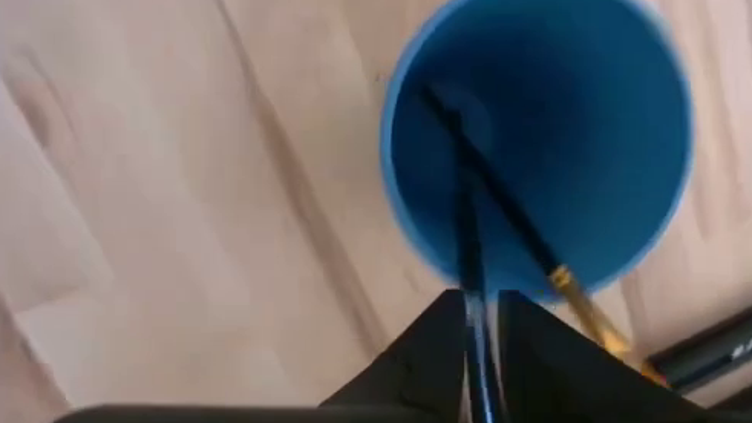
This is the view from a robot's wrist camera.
how far to strafe and how far to raise or lower to aim at the round blue plastic cup seen at x=614, y=100
Give it in mm.
=> right by 44, then up by 38
Is the gripper currently to the right of the gold ferrule seen at x=570, y=287, so that it must move left?
=> Nope.
How far forward must the end effector still travel before its fingertips draw even with the gold ferrule seen at x=570, y=287? Give it in mm. Number only.
=> 22
Determine the axial distance between the fingertips and the round blue plastic cup seen at x=614, y=100. Give it in mm. Number only.
=> 64
